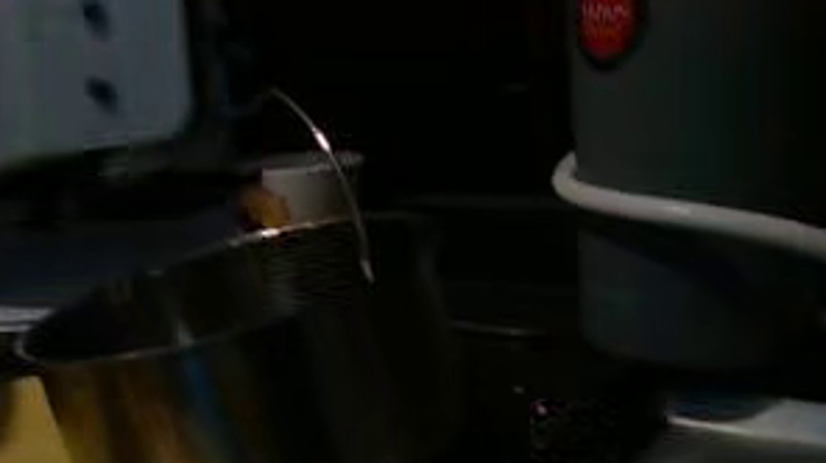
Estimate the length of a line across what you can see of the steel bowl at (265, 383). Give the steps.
Actual size ~ 12.9 cm
Opposite edges: (71, 453), (444, 320)
Size in pixels = sqrt((444 - 71)**2 + (453 - 320)**2) = 396 px
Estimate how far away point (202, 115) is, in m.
0.277
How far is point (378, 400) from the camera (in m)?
0.347
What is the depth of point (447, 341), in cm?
37.8
